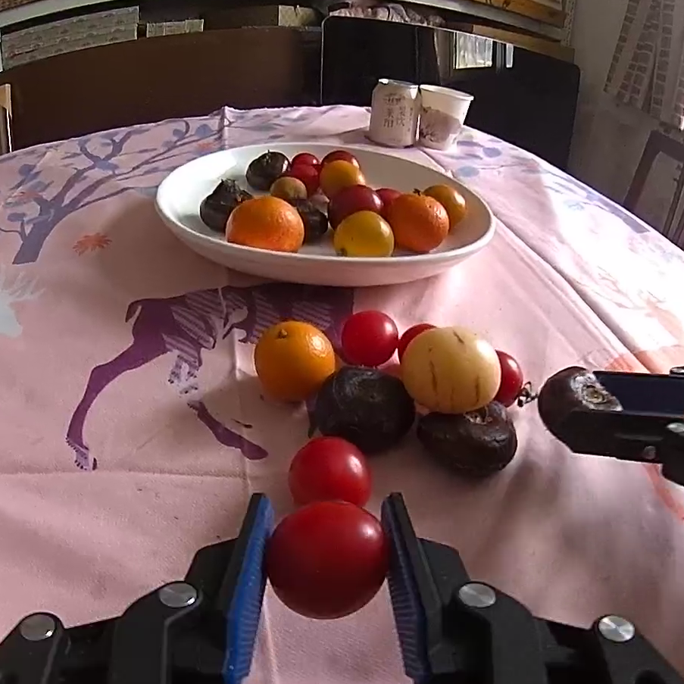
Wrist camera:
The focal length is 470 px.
Q1. Is the paper cup nearer to the camera than the red tomato at 325,556, or the other way round?
A1. red tomato

Q2. Is the can at 392,104 nearer to the camera than the white plate, or the other way round?
A2. white plate

Q3. Estimate the pale yellow round fruit at 451,368's real width, not how big it looks in the image. Report lengths in cm. A rough figure will do.
A3. 4

